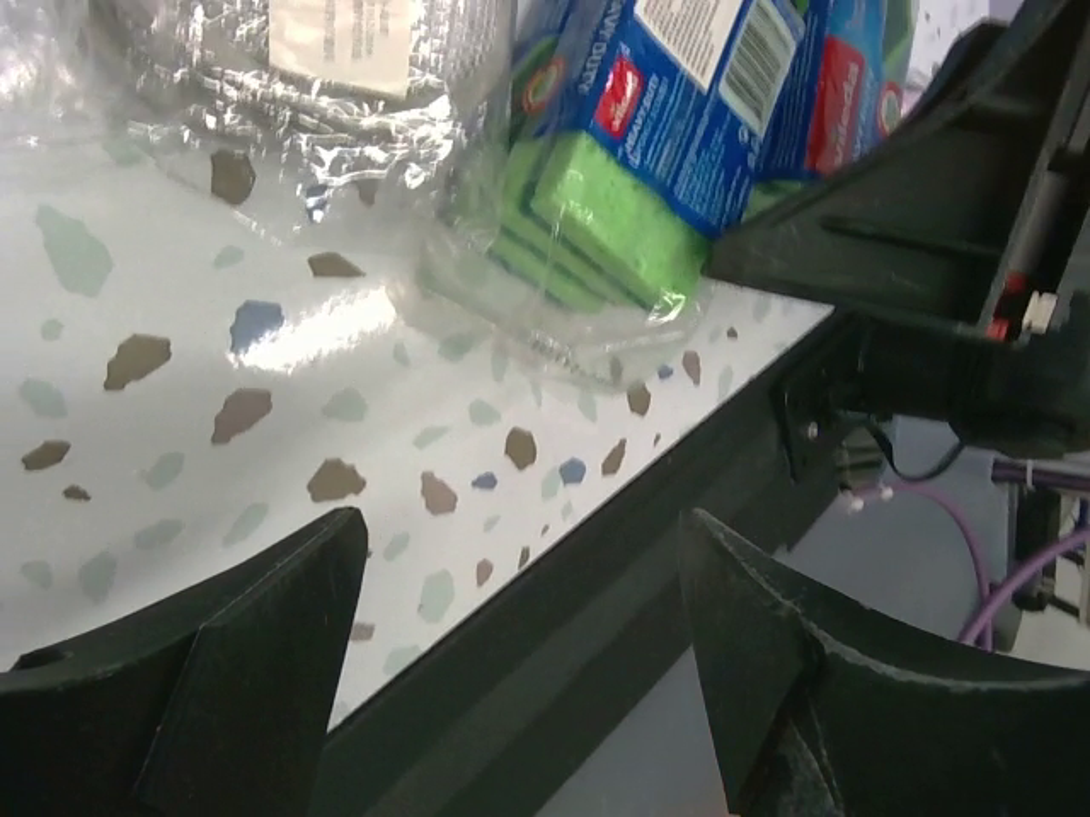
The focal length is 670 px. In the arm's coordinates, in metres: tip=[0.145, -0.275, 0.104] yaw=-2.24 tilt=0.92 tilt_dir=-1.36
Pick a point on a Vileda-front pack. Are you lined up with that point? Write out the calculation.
Vileda-front pack: at (644, 97)
Where the gripper would land, going straight down: (346, 448)
Gap right in the picture ≈ 0.070 m
Gap up in the picture ≈ 0.108 m
Picture right, in the arm's axes = (cos(yaw), sin(yaw)) = (cos(-2.24), sin(-2.24)) = (-0.620, -0.784)
Picture up, in the arm's axes = (-sin(yaw), cos(yaw)) = (0.784, -0.620)
Move = gap right · picture right + gap up · picture up = 0.070 · (-0.620, -0.784) + 0.108 · (0.784, -0.620) = (0.041, -0.122) m
Goal = tip + move = (0.145, -0.275) + (0.041, -0.122) = (0.186, -0.397) m
Distance to move = √(0.041² + (-0.122)²) = 0.129 m
Lined up (within 0.02 m)? 0.129 ≥ 0.02, so no
